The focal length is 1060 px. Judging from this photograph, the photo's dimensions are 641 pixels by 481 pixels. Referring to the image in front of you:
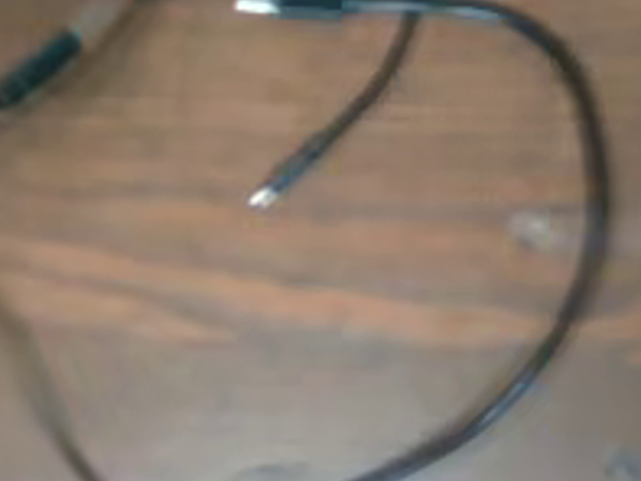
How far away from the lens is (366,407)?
37.8 centimetres

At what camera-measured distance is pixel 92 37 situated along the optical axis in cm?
42.4

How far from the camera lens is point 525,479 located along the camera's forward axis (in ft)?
1.183

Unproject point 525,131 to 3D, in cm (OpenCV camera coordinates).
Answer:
(7.5, -3.9, 37.4)

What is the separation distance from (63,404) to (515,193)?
0.187 metres

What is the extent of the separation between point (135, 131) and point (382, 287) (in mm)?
115

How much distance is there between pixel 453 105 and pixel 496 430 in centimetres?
11.8

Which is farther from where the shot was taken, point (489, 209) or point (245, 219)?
point (245, 219)

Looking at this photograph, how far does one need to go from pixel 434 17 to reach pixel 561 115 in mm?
60

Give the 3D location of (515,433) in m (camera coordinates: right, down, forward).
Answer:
(0.069, 0.067, 0.363)

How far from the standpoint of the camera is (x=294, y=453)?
1.259ft

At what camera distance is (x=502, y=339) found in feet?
1.208

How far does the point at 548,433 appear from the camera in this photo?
36.0 cm

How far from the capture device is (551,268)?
36.6cm

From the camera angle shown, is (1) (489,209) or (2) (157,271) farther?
(2) (157,271)

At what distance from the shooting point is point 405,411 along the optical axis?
37.4cm

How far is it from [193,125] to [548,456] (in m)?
0.180

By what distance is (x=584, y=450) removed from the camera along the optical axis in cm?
35.6

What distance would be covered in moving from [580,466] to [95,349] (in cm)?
18.4

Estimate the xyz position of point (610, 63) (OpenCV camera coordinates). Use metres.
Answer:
(0.104, -0.064, 0.369)
